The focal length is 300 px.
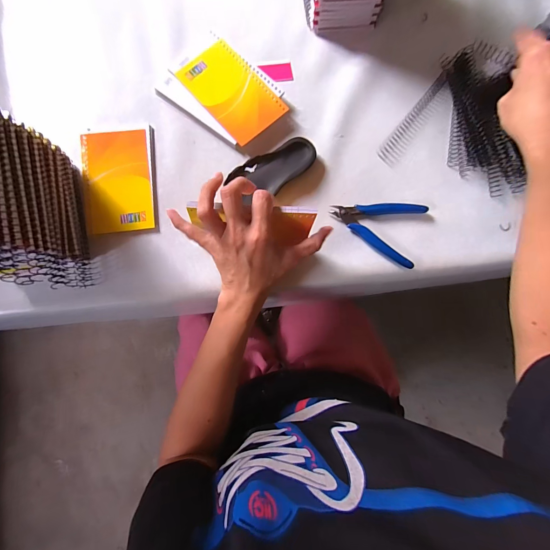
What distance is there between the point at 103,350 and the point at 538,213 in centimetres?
122.6

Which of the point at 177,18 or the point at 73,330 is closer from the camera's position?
the point at 177,18

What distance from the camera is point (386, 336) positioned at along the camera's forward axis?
3.975 ft

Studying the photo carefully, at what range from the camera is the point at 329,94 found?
0.419 m

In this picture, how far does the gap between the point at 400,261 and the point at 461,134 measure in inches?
7.66

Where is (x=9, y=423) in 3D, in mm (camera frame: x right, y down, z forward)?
(-942, 527, 995)

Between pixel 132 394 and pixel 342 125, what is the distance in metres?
1.084

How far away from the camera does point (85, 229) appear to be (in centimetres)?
35.6

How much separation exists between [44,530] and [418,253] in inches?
57.16

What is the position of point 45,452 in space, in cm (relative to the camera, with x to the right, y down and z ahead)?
(-81.7, 63.4, 100.0)

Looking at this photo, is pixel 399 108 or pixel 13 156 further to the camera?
pixel 399 108

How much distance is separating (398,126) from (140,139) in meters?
0.339

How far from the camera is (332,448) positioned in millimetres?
264

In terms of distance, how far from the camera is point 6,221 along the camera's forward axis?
23.6 cm

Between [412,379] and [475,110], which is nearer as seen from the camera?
[475,110]

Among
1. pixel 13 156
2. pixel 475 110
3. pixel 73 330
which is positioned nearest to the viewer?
pixel 13 156

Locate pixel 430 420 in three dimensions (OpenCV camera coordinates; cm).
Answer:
(59.6, 56.5, 114.5)

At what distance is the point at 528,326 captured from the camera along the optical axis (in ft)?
0.990

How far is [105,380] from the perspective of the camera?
3.476 feet

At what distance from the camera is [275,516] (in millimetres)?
210

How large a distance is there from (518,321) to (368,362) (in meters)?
0.220

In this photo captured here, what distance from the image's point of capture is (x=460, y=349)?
107.8cm

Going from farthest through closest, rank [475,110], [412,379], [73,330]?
[412,379] > [73,330] > [475,110]
